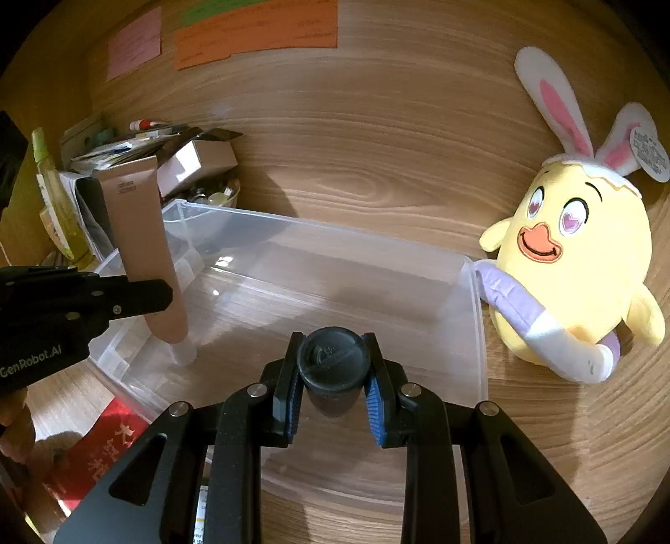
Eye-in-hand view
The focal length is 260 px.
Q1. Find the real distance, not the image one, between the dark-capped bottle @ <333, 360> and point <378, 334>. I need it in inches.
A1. 4.9 inches.

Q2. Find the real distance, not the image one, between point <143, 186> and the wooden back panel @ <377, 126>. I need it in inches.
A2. 8.2 inches.

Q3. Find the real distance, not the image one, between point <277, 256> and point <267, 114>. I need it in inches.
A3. 6.4 inches.

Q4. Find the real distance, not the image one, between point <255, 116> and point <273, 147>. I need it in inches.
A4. 1.7 inches.

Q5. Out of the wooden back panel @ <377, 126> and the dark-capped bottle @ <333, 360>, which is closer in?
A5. The dark-capped bottle.

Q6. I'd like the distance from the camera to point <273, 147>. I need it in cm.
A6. 26.0 centimetres.

